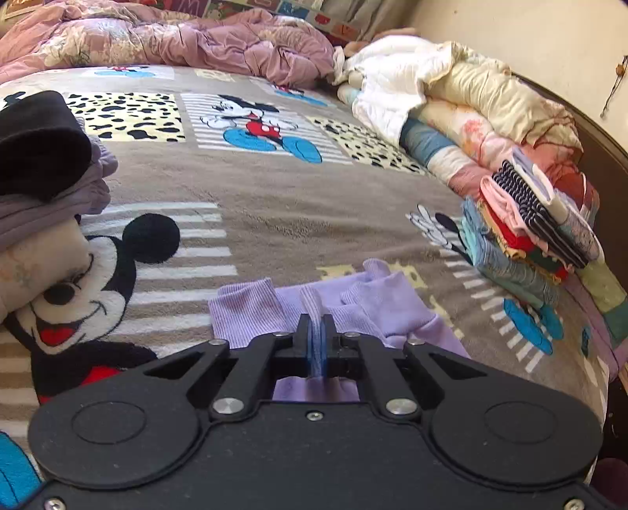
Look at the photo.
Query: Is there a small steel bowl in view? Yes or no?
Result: no
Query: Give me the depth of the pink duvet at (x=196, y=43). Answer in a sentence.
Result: That's 81.8 cm.
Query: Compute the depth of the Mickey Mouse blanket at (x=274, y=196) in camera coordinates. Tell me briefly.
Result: About 35.6 cm.
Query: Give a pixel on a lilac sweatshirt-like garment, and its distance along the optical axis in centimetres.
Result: (x=377, y=298), 24.7 cm
